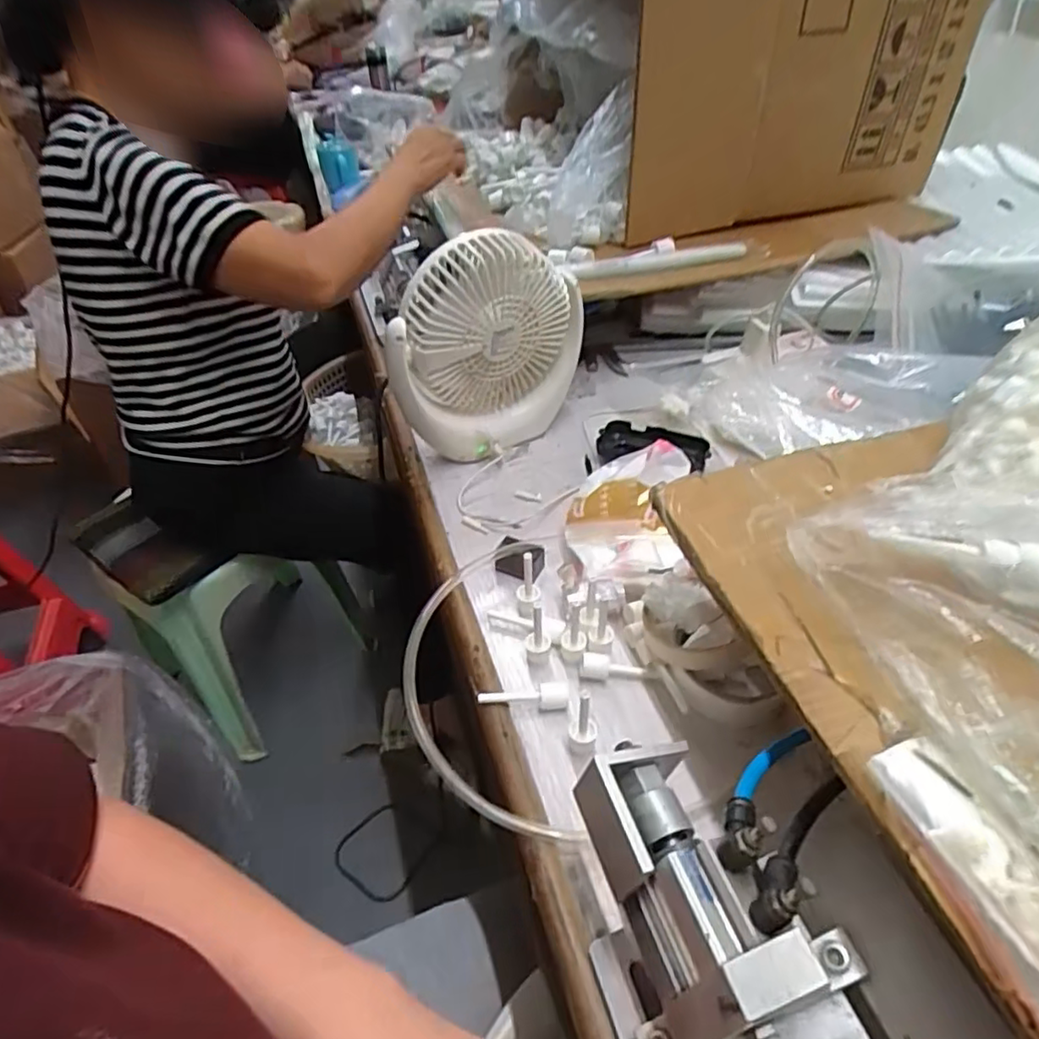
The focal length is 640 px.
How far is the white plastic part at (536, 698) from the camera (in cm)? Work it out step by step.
Opposite edges: (477, 696), (569, 696)
Actual size ≈ 6.7 cm
Apparent size = 569 − 477 = 92 px
Depth = focal length × actual size ÷ apparent size = 640 × 6.7 ÷ 92 = 46.6 cm
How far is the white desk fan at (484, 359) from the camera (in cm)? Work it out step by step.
Opposite edges: (484, 227), (484, 458)
Actual size ≈ 22.8 cm
Apparent size = 458 − 227 = 231 px
Depth = focal length × actual size ÷ apparent size = 640 × 22.8 ÷ 231 = 63.2 cm
